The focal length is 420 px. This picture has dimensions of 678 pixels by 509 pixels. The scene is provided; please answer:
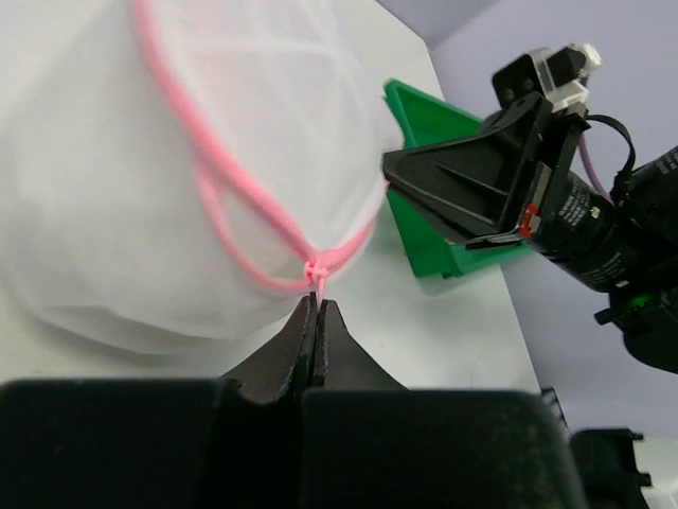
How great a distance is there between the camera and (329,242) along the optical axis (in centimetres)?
15.5

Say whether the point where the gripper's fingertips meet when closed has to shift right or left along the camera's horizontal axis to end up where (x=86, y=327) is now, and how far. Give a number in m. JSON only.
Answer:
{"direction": "left", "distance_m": 0.125}

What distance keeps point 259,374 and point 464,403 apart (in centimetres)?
5.6

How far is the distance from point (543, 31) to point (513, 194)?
65.4 centimetres

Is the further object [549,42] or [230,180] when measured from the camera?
[549,42]

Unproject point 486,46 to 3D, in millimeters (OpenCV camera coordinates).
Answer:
(288, -407, 793)

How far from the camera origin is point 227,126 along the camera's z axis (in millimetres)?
132

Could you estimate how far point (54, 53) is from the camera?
26.1 centimetres

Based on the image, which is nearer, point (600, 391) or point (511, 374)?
point (511, 374)

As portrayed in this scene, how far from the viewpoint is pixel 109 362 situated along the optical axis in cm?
22.9

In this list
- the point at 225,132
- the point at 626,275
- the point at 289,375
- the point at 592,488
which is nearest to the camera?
the point at 289,375

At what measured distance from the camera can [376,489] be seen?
29mm

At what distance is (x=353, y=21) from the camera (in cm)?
61.2

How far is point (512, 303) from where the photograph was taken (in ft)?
2.344

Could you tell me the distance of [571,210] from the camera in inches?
10.37

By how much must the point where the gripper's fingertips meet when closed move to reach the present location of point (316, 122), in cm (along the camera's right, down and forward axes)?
(-0.2, -7.1, 1.3)

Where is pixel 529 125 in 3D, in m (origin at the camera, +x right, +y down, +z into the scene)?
(0.120, -0.082, 0.258)

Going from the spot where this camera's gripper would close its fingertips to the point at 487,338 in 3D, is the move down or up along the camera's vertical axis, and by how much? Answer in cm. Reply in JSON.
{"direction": "down", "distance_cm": 9.9}

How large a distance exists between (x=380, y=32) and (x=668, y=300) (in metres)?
0.585

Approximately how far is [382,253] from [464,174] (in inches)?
8.59

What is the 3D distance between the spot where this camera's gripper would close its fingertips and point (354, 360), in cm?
6.1

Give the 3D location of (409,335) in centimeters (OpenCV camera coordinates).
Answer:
(7.8, 8.5, 45.1)

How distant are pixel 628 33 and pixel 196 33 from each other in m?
0.775

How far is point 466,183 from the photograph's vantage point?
0.252 meters

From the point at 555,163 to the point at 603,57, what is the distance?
0.584m

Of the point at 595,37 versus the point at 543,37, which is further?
the point at 543,37

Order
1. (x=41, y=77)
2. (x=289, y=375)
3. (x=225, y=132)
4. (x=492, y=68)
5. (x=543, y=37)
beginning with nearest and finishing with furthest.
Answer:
1. (x=289, y=375)
2. (x=225, y=132)
3. (x=41, y=77)
4. (x=543, y=37)
5. (x=492, y=68)
